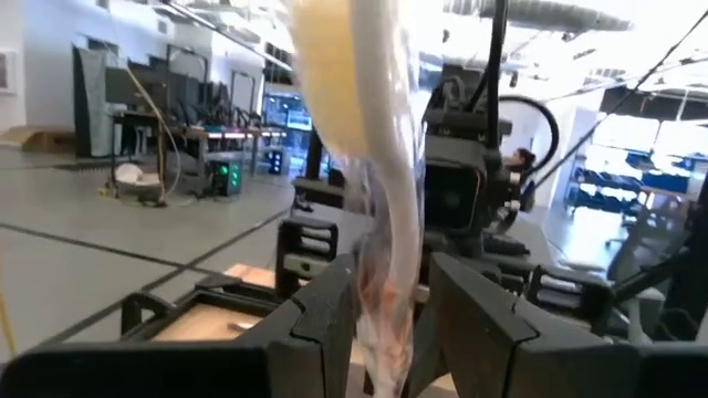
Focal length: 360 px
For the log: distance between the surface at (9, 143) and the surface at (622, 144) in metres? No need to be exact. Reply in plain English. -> My estimate is 8.3 meters.
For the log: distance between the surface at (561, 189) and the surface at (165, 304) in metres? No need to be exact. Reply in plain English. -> My estimate is 5.1 meters.
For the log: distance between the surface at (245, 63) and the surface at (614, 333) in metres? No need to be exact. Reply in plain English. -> My estimate is 5.3 meters.
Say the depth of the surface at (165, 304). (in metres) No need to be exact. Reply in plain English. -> The surface at (165, 304) sits about 0.5 meters away.
